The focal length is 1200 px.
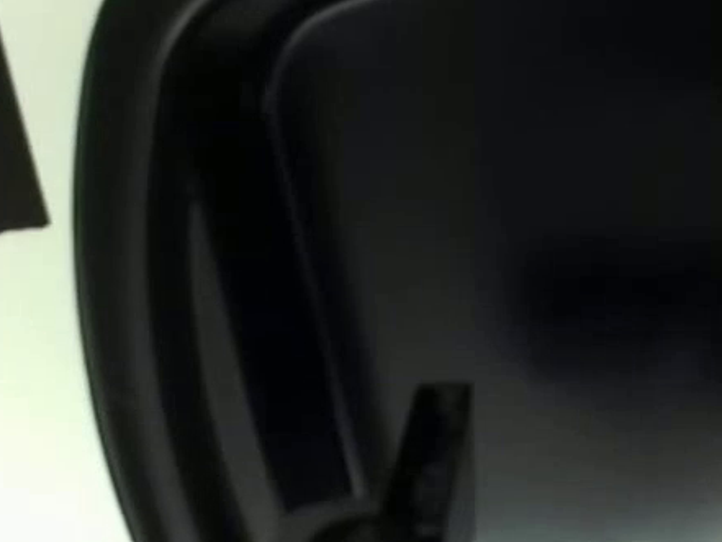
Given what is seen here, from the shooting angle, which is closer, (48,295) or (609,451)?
(609,451)

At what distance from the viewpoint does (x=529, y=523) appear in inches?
7.65

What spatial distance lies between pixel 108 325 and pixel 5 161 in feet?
0.16

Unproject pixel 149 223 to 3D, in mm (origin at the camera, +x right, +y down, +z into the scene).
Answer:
(-30, -7, 182)

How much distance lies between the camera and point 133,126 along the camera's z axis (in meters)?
0.18

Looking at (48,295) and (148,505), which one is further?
(48,295)

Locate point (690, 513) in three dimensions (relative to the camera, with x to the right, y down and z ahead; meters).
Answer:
(0.052, 0.038, 0.184)

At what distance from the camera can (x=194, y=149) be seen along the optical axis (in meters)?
0.18

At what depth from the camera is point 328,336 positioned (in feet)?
0.65

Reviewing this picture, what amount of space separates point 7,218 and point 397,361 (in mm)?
74

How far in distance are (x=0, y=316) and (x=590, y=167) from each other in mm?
111

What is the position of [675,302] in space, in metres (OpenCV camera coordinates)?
(0.048, 0.005, 0.178)

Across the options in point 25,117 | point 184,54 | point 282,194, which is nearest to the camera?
point 184,54

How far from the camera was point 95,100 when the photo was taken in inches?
7.04

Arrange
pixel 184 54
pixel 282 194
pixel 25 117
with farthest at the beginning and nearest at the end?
pixel 25 117
pixel 282 194
pixel 184 54

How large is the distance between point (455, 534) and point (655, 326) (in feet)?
0.20

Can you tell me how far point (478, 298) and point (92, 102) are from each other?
0.208ft

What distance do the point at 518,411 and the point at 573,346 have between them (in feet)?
0.05

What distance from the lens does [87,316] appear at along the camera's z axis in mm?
189

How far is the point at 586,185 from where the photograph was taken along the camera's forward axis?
179 millimetres

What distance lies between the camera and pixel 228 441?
0.19 meters

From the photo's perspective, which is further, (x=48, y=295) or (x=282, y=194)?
(x=48, y=295)

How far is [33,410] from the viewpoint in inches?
8.96
